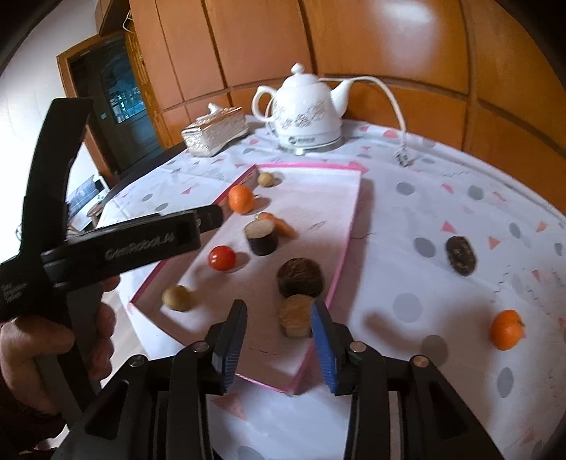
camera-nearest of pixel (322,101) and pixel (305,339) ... Pixel (305,339)
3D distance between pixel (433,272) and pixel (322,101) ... 36 cm
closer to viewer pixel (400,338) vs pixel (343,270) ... Pixel (400,338)
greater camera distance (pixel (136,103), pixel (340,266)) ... Pixel (136,103)
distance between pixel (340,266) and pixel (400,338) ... 8 cm
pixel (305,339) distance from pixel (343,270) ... 8 cm
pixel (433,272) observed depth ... 18 cm
